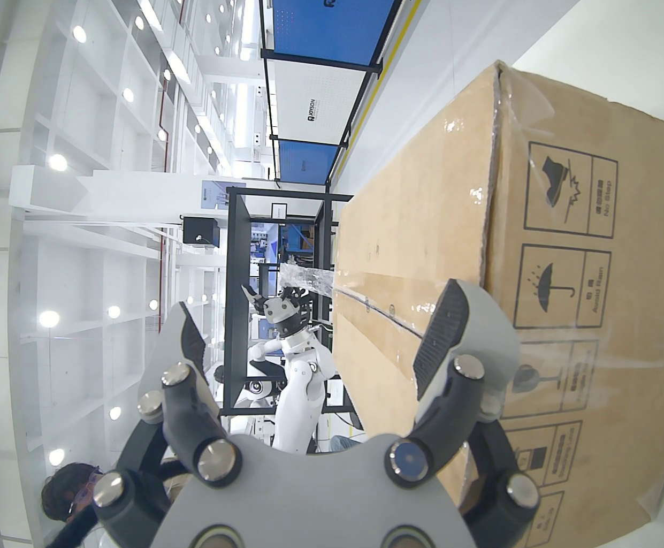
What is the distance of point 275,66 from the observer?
2.258 metres

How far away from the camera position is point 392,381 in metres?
0.184

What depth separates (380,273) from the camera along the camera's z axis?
0.705ft

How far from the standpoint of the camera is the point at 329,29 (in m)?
1.928

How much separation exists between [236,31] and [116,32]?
2.651 m

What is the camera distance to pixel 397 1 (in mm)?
1697

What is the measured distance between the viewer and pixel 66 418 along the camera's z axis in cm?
282.5

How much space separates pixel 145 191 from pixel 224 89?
363.9 cm

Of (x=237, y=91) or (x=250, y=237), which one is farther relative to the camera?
(x=237, y=91)

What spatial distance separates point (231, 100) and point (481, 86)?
670.6 centimetres

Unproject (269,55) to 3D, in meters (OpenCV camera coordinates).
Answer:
(-0.543, -1.860, 2.138)

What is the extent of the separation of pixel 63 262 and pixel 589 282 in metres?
4.336

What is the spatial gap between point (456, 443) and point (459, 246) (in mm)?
77

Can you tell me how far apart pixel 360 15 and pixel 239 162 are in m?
4.262

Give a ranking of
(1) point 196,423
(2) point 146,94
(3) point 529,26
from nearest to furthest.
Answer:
(1) point 196,423 → (3) point 529,26 → (2) point 146,94

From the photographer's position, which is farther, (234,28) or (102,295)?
(234,28)

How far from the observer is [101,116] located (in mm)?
3266

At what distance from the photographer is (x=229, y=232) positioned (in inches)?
34.51

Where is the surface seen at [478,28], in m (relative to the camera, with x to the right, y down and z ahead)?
(0.708, -1.184, 1.172)

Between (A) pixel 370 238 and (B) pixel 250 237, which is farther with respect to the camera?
(B) pixel 250 237

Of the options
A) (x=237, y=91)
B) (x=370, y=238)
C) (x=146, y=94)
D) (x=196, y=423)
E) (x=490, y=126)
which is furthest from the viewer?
(x=237, y=91)

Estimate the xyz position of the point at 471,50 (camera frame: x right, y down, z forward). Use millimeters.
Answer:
(693, -1108, 1227)

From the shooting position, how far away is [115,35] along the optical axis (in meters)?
3.236
